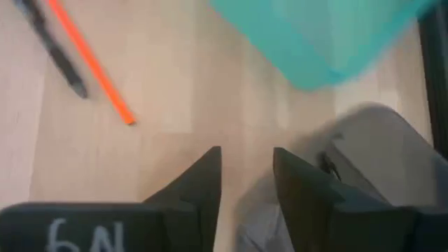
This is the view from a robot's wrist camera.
**Question:** Looking at the image, is the black pen @ 73,80 to the left or to the right of the gripper's fingertips?
**Answer:** Left

**Question:** Spatially speaking, is the gripper on the right-hand side of the orange pencil @ 75,36?
**Answer:** Yes

